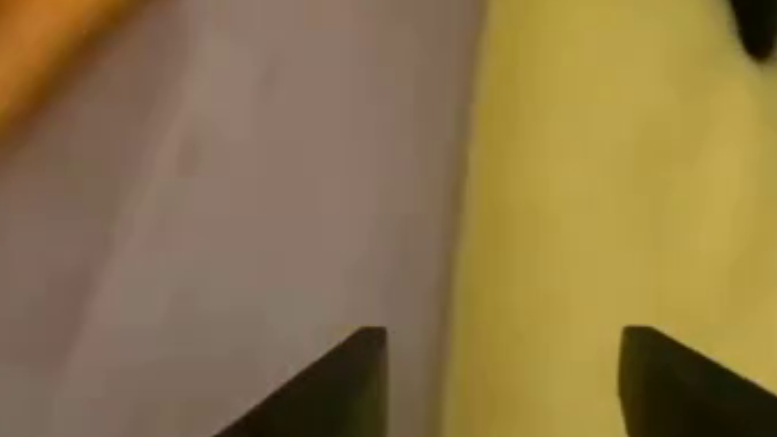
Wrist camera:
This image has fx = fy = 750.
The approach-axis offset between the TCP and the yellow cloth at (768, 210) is 7.2 cm.
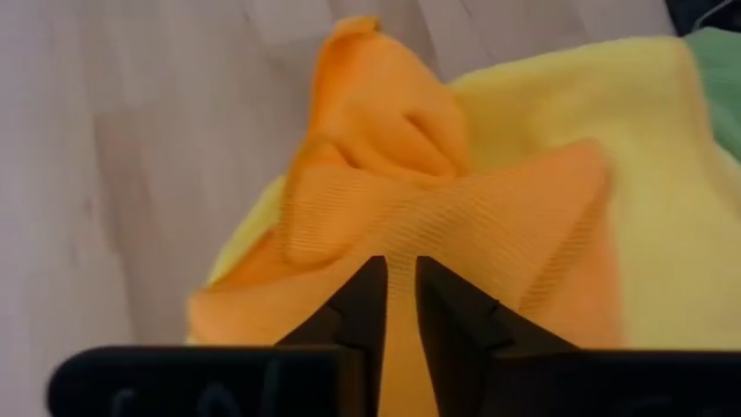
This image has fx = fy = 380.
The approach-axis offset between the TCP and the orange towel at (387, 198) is 2.3 cm.
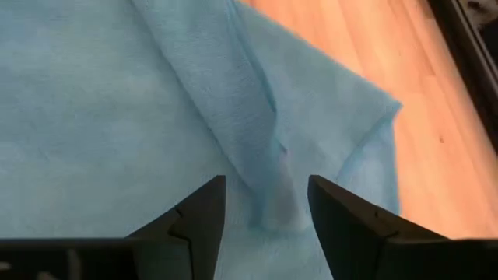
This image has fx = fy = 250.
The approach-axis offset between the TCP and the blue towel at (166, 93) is 5.3 cm.
